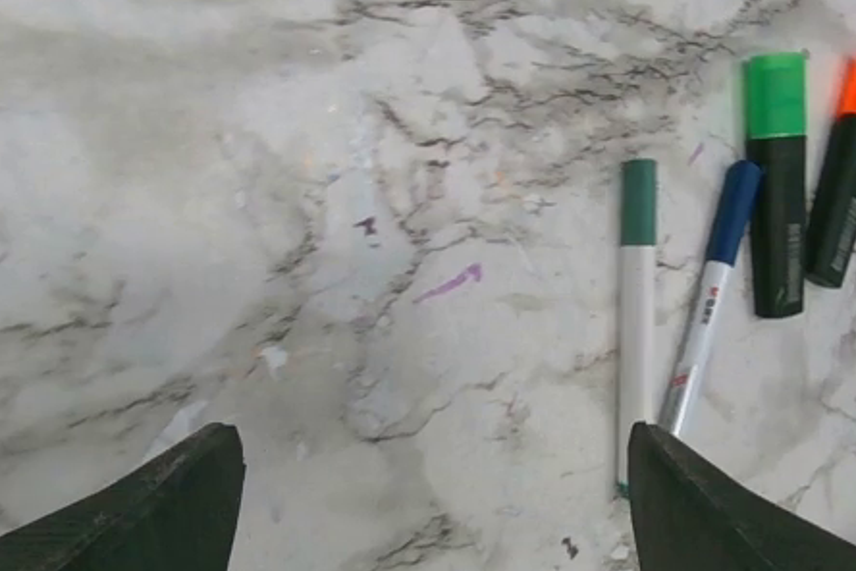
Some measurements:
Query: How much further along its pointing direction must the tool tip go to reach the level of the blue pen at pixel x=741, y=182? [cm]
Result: Around 17.2 centimetres.
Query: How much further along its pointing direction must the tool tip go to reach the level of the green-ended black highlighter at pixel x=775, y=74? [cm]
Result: Around 20.5 centimetres.
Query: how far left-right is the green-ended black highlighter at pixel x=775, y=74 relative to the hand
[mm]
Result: Right by 127 millimetres.
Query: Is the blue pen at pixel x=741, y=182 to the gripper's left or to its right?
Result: Right.
